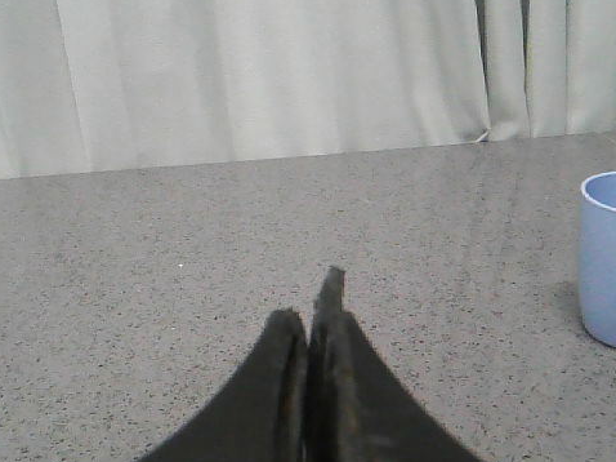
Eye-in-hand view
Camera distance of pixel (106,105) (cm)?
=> Roughly 78.4 centimetres from the viewpoint.
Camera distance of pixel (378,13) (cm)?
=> Roughly 76.2 centimetres from the viewpoint.
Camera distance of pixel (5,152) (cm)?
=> Roughly 80.7 centimetres from the viewpoint.
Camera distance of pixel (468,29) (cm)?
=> Roughly 76.8 centimetres from the viewpoint.
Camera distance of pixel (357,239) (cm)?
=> Roughly 60.5 centimetres from the viewpoint.
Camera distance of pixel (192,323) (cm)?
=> Roughly 49.3 centimetres from the viewpoint.
